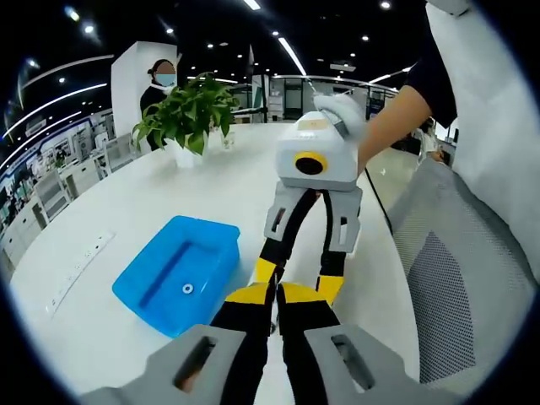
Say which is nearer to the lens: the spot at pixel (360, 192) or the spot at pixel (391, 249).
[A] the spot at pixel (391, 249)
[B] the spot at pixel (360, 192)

B

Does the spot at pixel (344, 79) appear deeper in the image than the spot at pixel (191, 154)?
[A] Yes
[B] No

A

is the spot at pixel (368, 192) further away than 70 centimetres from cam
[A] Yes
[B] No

B

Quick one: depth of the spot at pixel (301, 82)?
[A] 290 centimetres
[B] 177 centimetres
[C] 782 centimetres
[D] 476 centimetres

D

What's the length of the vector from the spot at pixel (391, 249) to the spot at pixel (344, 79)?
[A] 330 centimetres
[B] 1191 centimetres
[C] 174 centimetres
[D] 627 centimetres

D

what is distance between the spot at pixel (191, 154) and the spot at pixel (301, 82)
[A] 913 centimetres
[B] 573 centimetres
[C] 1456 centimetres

B

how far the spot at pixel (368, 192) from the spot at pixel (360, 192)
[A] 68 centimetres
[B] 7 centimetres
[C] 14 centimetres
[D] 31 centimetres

D

